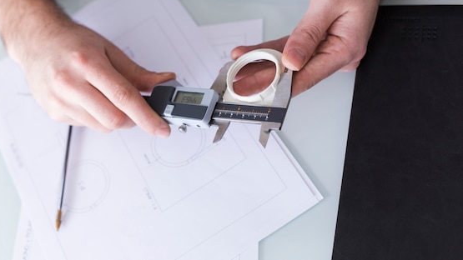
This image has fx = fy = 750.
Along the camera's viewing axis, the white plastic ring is 64 centimetres out.
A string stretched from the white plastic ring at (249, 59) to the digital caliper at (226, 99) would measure 5 centimetres.
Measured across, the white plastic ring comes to 6 centimetres.
